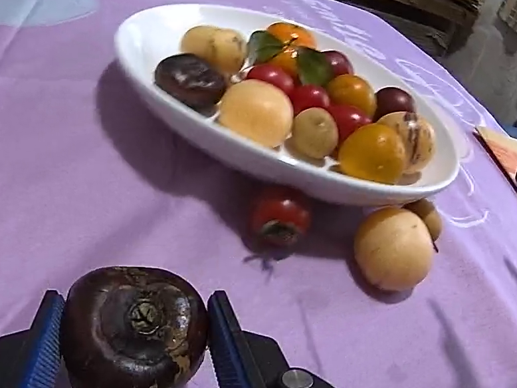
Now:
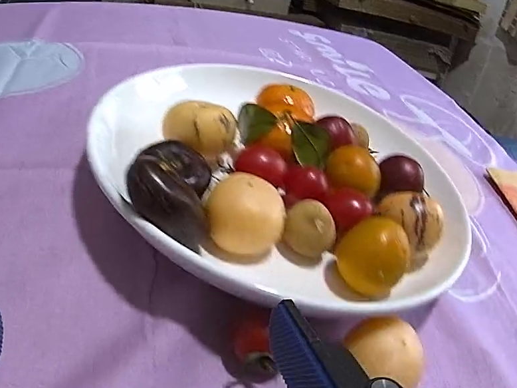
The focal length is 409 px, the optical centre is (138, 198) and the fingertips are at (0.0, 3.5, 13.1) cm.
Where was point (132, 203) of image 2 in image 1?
[160, 88]
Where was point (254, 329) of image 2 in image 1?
[271, 203]
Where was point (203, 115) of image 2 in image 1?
[219, 36]
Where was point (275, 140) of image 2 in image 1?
[282, 62]
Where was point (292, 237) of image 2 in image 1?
[298, 138]
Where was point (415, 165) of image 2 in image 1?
[408, 97]
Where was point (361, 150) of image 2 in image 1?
[359, 79]
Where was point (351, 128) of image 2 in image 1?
[350, 64]
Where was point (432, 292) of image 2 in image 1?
[427, 188]
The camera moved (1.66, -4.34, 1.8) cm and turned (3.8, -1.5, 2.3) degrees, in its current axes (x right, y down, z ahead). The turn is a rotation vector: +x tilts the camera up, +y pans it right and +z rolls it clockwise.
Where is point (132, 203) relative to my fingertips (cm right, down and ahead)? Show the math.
Match in image 1: (160, 88)
Lens distortion: small
Corrected for the turn = (160, 88) rotated by (-3.8, 1.5, -2.3) degrees = (166, 115)
Disparity in y = 115 - 203 = -88 px
Pixels from centre = 115 - 198 = -83 px
Depth = (focal length * move down - pixels from centre * move ahead) / disparity = (409 * (-4.34) - (-83) * 1.8) / (-88) = (-1775.06 - (-149.4)) / (-88) = -1625.66 / (-88) = 18.5 cm
Right of the camera = (x - centre x) * depth / focal length = (132 - 138) * 18.5 / 409 = -0.3 cm
Down from the camera = (y - centre y) * depth / focal length = (203 - 198) * 18.5 / 409 = 0.2 cm
From the fingertips = (right, down, depth) - fingertips = (-0.3, 0.2, 18.5) - (0.0, 3.5, 13.1) = (-0.3, -3.3, 5.4) cm
Is that point where the fingertips would close? no
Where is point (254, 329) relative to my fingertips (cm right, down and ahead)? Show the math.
Match in image 1: (271, 203)
Lens distortion: too large to triangulate
Depth by eye ~ 15.8 cm
Right of the camera ~ 4.8 cm
Down from the camera ~ 5.4 cm
From the fingertips = (right, down, depth) - fingertips = (4.8, 5.4, 15.8) - (0.0, 3.5, 13.1) = (4.8, 1.9, 2.7) cm
Is that point where the fingertips would close? no
